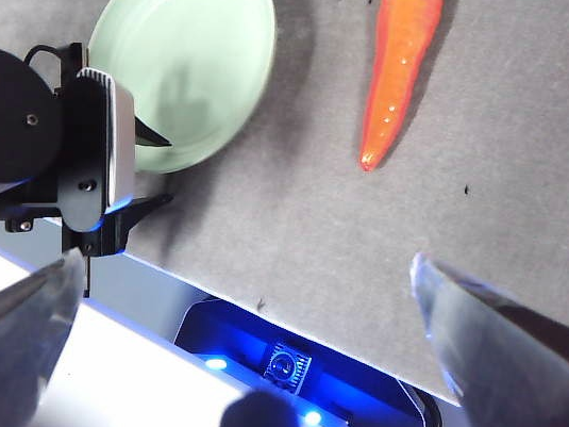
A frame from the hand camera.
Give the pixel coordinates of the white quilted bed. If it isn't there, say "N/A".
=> N/A
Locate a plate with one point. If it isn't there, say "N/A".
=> 190,48
